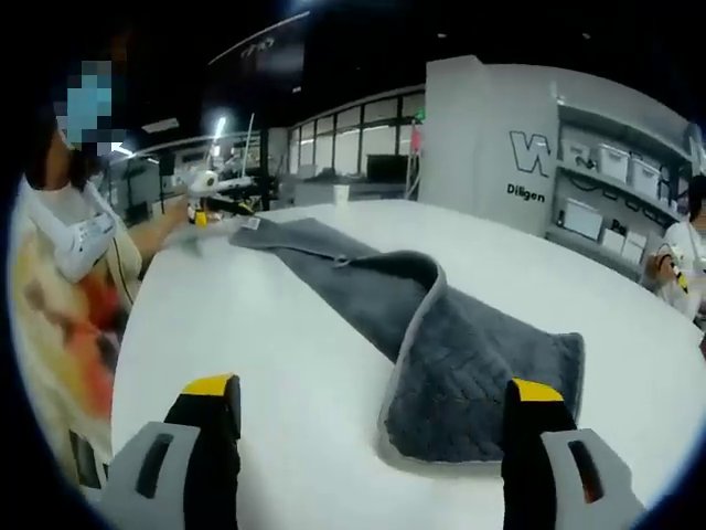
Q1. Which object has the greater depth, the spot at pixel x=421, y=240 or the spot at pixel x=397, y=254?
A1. The spot at pixel x=421, y=240

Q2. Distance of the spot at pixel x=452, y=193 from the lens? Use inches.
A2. 100.5 in

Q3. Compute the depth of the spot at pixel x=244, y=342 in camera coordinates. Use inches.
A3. 8.3 in

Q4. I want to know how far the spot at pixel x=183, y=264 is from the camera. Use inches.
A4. 14.7 in

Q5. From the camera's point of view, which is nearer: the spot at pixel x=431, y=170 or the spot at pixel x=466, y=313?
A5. The spot at pixel x=466, y=313

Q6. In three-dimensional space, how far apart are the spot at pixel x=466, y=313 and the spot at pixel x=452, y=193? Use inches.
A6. 105.3 in

